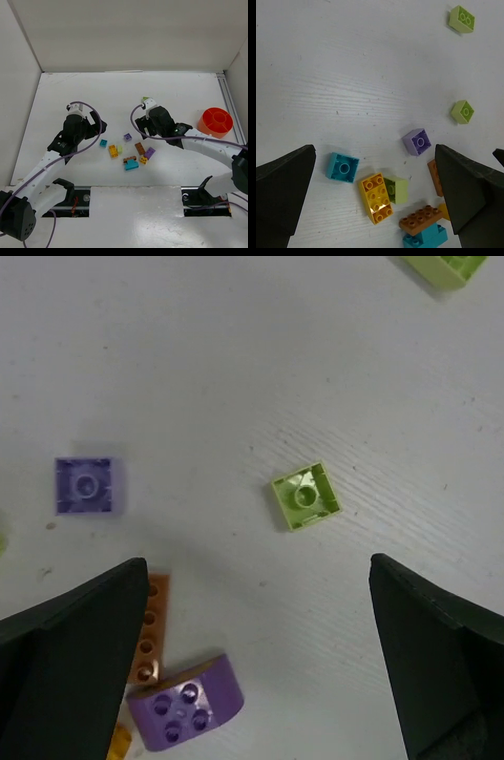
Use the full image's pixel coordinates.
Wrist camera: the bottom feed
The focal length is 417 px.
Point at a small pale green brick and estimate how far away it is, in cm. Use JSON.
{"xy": [306, 494], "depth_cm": 23.3}
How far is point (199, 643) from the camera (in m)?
0.247
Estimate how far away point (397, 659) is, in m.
0.118
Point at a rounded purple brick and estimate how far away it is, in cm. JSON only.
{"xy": [185, 707], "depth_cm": 22.6}
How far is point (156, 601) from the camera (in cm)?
23.5
